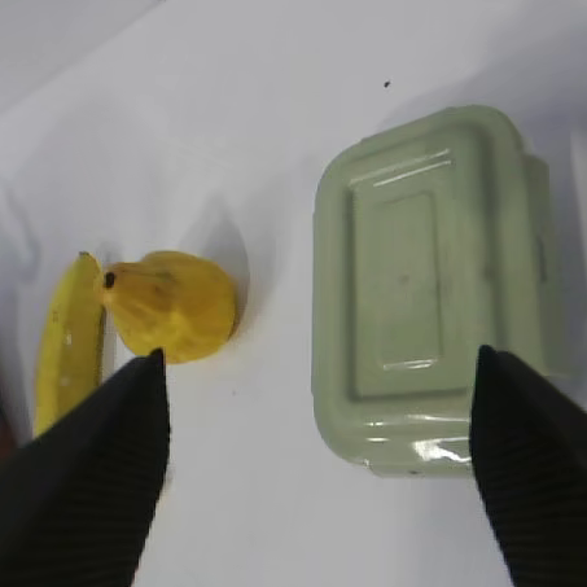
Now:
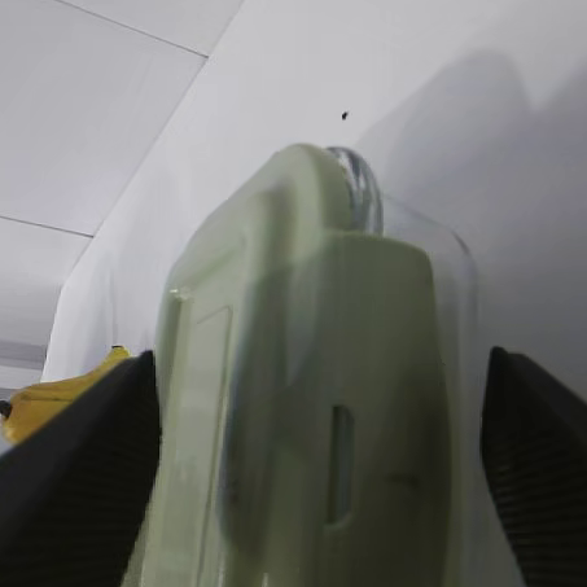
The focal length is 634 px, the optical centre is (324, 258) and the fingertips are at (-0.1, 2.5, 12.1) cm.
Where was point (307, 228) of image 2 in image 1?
[505, 150]
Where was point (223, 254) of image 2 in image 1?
[410, 163]
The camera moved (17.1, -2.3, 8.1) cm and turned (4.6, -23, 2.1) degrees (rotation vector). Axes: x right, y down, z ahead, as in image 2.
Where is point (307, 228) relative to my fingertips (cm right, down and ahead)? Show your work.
In image 1: (505, 150)
Lens distortion: small
With the camera's turn undone = (505, 150) rotated by (-4.6, 23, -2.1) degrees = (827, 170)
Shift in x = 827 - 307 = 520 px
Pixels from centre = 827 - 324 = 503 px
Depth = (focal length * move right - pixels from centre * move ahead) / shift = (634 * 17.1 - 503 * 8.1) / 520 = (10841.4 - 4074.3) / 520 = 6767.1 / 520 = 13.0 cm
Right of the camera = (x - centre x) * depth / focal length = (307 - 324) * 13.0 / 634 = -0.3 cm
Down from the camera = (y - centre y) * depth / focal length = (228 - 258) * 13.0 / 634 = -0.6 cm
Offset = (right, down, depth) - fingertips = (-0.3, -0.6, 13.0) - (-0.1, 2.5, 12.1) = (-0.2, -3.1, 0.9) cm
Between the fingers? no
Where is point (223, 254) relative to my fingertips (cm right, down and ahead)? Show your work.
In image 1: (410, 163)
Lens distortion: small
With the camera's turn undone = (410, 163) rotated by (-4.6, 23, -2.1) degrees = (695, 196)
Shift in x = 695 - 223 = 472 px
Pixels from centre = 695 - 324 = 371 px
Depth = (focal length * move right - pixels from centre * move ahead) / shift = (634 * 17.1 - 371 * 8.1) / 472 = (10841.4 - 3005.1) / 472 = 7836.3 / 472 = 16.6 cm
Right of the camera = (x - centre x) * depth / focal length = (223 - 324) * 16.6 / 634 = -2.6 cm
Down from the camera = (y - centre y) * depth / focal length = (254 - 258) * 16.6 / 634 = -0.1 cm
Offset = (right, down, depth) - fingertips = (-2.6, -0.1, 16.6) - (-0.1, 2.5, 12.1) = (-2.5, -2.6, 4.5) cm
Between the fingers? no
